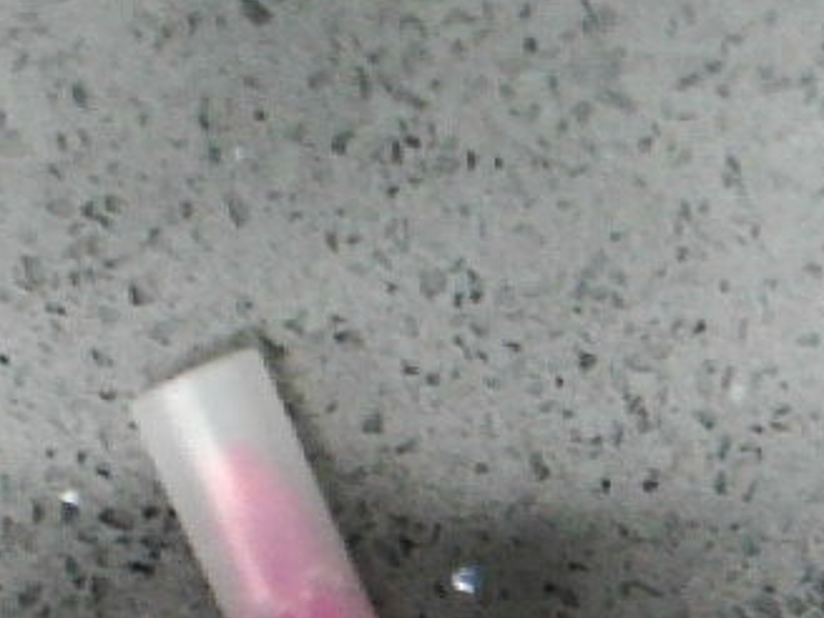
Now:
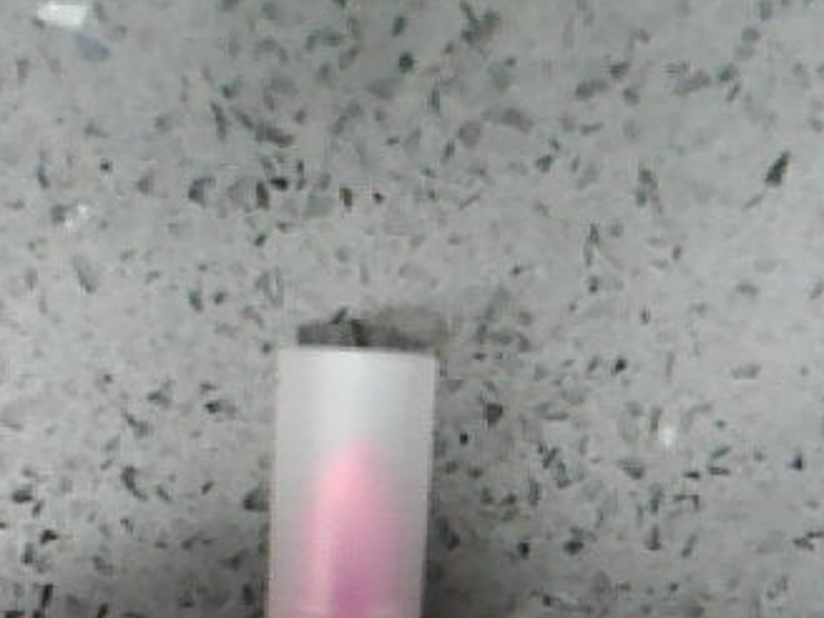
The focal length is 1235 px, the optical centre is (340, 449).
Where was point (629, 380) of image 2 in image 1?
[707, 341]
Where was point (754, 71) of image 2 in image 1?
out of view
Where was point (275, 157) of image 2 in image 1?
[410, 118]
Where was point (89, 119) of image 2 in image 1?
[248, 72]
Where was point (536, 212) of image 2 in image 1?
[635, 186]
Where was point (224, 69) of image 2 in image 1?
[371, 37]
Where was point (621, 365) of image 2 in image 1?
[701, 327]
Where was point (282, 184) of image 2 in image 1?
[415, 143]
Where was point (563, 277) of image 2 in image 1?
[655, 245]
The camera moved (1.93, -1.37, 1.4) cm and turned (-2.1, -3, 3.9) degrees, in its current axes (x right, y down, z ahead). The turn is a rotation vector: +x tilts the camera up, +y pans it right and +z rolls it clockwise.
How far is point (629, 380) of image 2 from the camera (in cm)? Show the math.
In image 1: (707, 341)
Lens distortion: small
Without the rotation = (707, 341) rotated by (2.1, 3, -3.9) degrees = (770, 265)
Shift in x = 770 - 629 = 141 px
Pixels from centre = 770 - 340 = 430 px
Depth = (focal length · move right - pixels from centre · move ahead) / shift = (1235 · 1.93 - 430 · 1.4) / 141 = (2383.55 - 602) / 141 = 1781.55 / 141 = 12.6 cm
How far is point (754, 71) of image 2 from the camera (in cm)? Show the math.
In image 1: out of view, so can't triangulate
Estimated depth ≈ 12.5 cm
